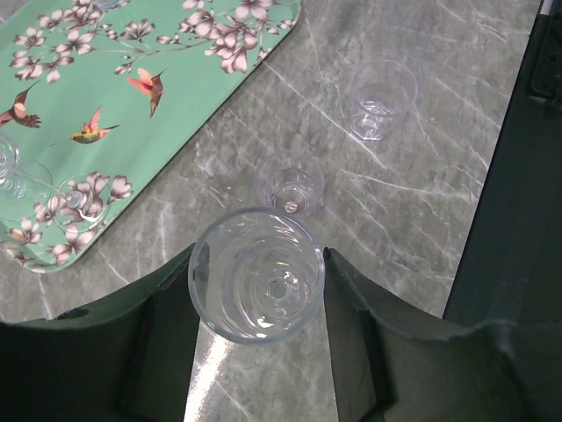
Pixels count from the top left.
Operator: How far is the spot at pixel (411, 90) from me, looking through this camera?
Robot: About 0.404m from the camera.
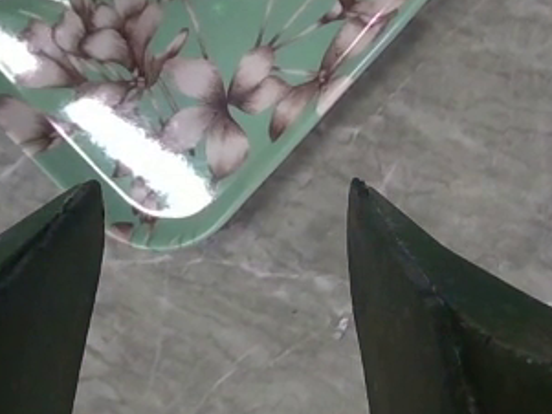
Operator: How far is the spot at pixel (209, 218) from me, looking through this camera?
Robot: About 0.317m from the camera.
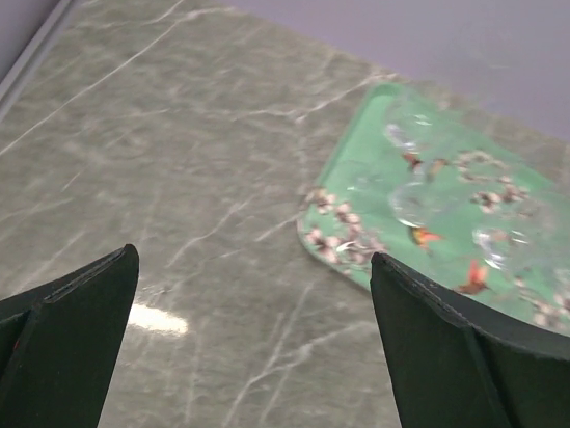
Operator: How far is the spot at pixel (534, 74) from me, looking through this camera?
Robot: About 0.593m from the camera.
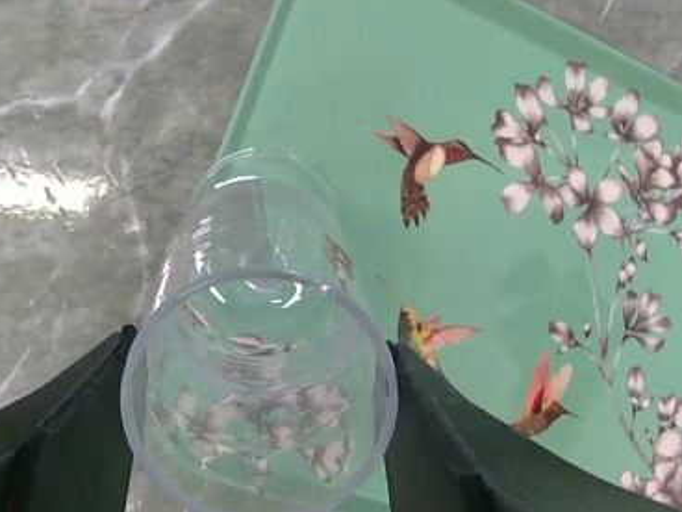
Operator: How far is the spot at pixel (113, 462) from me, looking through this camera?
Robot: About 0.123m from the camera.
